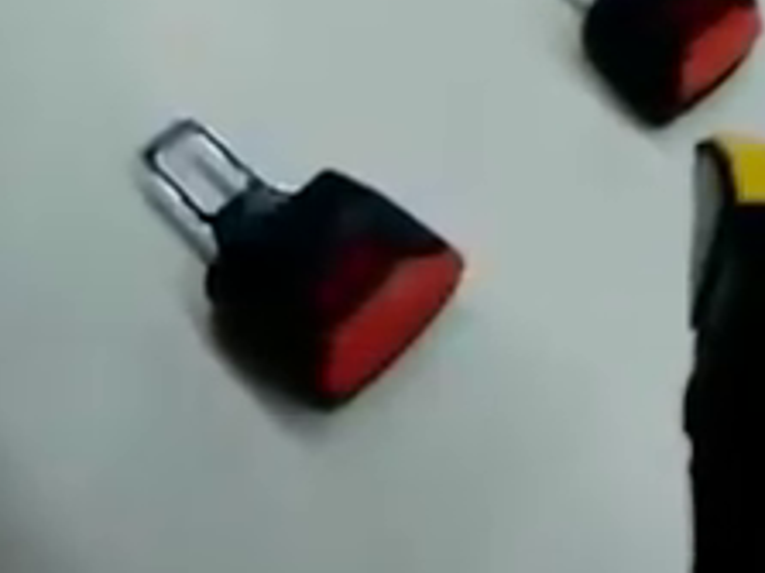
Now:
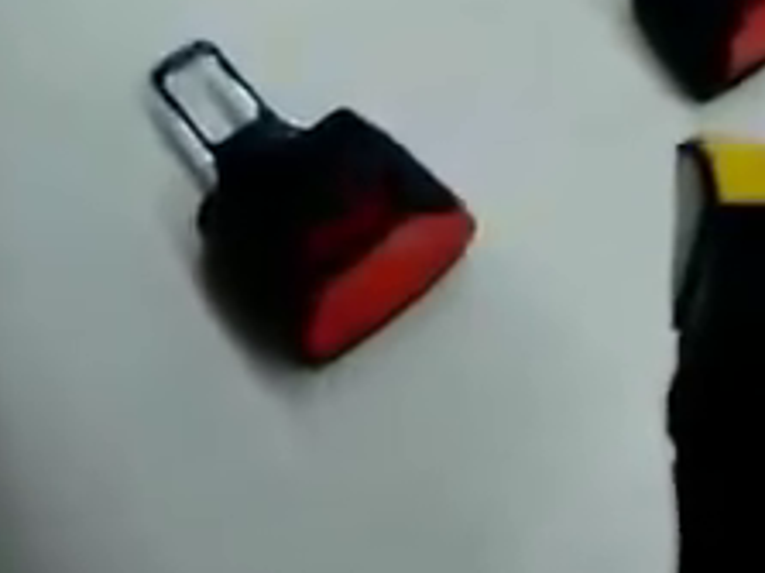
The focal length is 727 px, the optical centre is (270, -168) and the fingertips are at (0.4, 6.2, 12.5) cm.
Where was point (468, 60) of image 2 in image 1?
[434, 113]
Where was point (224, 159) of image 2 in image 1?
[221, 228]
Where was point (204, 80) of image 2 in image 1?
[192, 156]
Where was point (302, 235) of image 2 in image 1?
[310, 287]
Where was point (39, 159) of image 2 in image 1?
[41, 239]
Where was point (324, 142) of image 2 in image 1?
[314, 201]
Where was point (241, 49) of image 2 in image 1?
[220, 124]
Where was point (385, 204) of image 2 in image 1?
[380, 251]
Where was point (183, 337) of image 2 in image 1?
[202, 396]
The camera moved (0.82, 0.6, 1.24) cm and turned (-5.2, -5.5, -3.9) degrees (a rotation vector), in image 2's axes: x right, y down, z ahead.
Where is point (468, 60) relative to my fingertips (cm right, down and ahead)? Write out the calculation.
Match in image 1: (434, 113)
Lens distortion: noticeable, but triangulation still works here
Corrected for the turn = (434, 113) rotated by (5.2, 5.5, 3.9) degrees = (485, 58)
Parallax in x = 485 - 468 = 17 px
Pixels from centre = 485 - 270 = 215 px
Depth = (focal length * move right - pixels from centre * move ahead) / parallax = (727 * 0.82 - 215 * 1.24) / 17 = (596.14 - 266.6) / 17 = 329.54 / 17 = 19.4 cm
Right of the camera ~ 5.6 cm
Down from the camera ~ 6.5 cm
From the fingertips = (right, down, depth) - fingertips = (5.6, 6.5, 19.4) - (0.4, 6.2, 12.5) = (5.2, 0.3, 6.9) cm
Between the fingers? no
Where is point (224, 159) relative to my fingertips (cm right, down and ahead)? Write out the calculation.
Match in image 1: (221, 228)
Lens distortion: too large to triangulate
Depth ~ 15.4 cm
Right of the camera ~ -1.0 cm
Down from the camera ~ 7.5 cm
From the fingertips = (right, down, depth) - fingertips = (-1.0, 7.5, 15.4) - (0.4, 6.2, 12.5) = (-1.4, 1.3, 2.9) cm
Between the fingers? no
